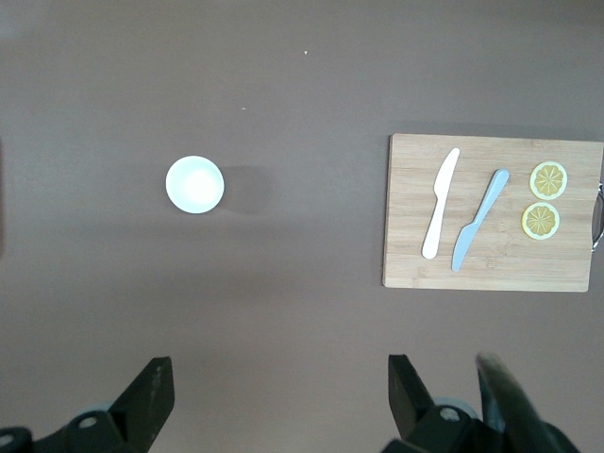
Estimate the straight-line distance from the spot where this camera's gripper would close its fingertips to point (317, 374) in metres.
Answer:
0.47

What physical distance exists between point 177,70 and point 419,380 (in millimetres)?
567

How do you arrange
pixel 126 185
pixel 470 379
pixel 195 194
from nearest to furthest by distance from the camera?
pixel 195 194 → pixel 126 185 → pixel 470 379

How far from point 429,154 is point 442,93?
0.316 feet

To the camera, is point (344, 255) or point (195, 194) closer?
point (195, 194)

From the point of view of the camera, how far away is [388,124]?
564 mm

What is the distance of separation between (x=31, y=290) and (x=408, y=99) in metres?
0.67

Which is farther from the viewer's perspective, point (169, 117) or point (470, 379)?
point (470, 379)

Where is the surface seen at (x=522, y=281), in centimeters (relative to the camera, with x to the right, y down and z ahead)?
(35.0, 8.6, 58.1)

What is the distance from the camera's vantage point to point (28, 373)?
0.59 meters

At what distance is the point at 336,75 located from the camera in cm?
55.6

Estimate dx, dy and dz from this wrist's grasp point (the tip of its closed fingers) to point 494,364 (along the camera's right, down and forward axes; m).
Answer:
(0.075, -0.014, -0.042)

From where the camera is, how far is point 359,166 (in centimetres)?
56.9

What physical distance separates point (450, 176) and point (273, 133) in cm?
28.1

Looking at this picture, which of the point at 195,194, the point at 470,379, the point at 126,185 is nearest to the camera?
the point at 195,194

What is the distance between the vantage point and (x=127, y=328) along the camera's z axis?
23.07 inches

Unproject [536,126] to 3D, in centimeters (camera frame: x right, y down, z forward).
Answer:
(36.4, -15.9, 56.8)

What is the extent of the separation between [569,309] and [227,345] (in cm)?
56.4

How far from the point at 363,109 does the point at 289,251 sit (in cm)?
24.9

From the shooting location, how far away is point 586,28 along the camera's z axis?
0.56 m

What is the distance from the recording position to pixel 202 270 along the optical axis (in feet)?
1.90

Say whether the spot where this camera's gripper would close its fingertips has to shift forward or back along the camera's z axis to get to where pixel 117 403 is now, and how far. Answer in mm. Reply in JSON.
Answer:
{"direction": "back", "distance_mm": 48}

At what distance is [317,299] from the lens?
58.7 centimetres

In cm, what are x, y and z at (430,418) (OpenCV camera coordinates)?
(3.6, 5.5, 10.4)

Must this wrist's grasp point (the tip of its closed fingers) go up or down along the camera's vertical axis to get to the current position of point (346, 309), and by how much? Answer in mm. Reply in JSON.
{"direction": "down", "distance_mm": 71}

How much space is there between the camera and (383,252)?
0.58m

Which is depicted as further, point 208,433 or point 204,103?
point 208,433
